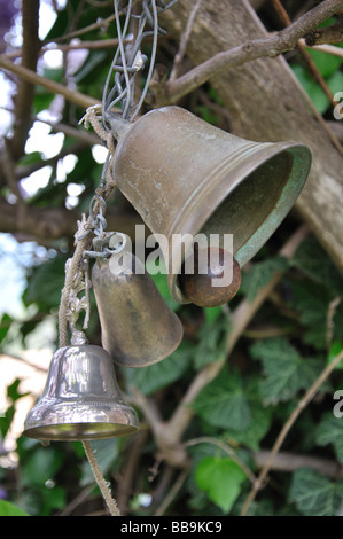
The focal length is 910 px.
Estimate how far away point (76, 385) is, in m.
0.44
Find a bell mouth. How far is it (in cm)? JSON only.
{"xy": [247, 201], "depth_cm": 48.3}
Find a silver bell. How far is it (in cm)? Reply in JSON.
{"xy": [80, 399], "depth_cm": 43.8}
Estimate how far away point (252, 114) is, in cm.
59.6
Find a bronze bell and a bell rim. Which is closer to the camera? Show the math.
Bronze bell: pixel (205, 184), depth ≈ 41.9 cm
Bell rim: pixel (260, 232), depth ≈ 47.5 cm
Depths: 41.9 < 47.5
Closer to the camera: bronze bell
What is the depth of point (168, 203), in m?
0.43
